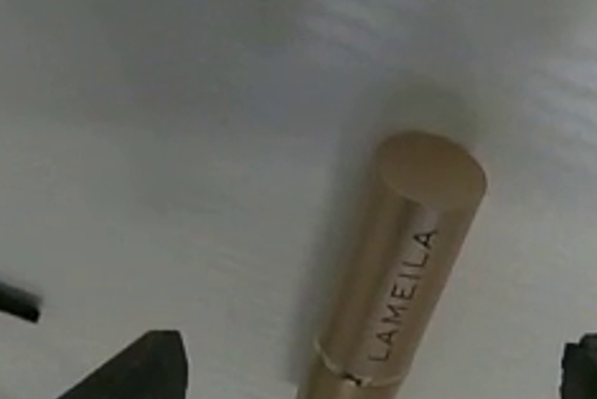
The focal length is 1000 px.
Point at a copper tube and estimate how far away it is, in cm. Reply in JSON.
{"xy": [425, 196], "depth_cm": 17.2}
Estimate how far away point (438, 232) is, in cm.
17.6
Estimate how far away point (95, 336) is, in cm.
22.8
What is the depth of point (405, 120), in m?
0.18
